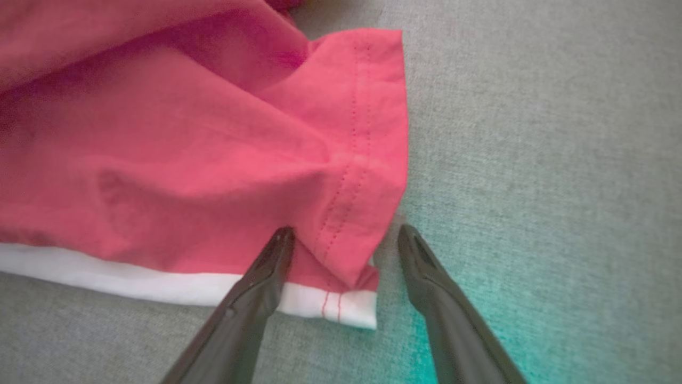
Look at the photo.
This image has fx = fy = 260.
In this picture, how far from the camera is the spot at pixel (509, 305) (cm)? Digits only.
9.1

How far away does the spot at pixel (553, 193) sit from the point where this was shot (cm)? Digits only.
10.3

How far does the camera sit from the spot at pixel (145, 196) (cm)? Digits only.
9.3

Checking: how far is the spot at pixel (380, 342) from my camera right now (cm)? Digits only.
9.2

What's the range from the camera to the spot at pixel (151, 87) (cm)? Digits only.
9.0

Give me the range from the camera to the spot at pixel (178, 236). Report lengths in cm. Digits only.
9.9

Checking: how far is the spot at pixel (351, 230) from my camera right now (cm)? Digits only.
8.5

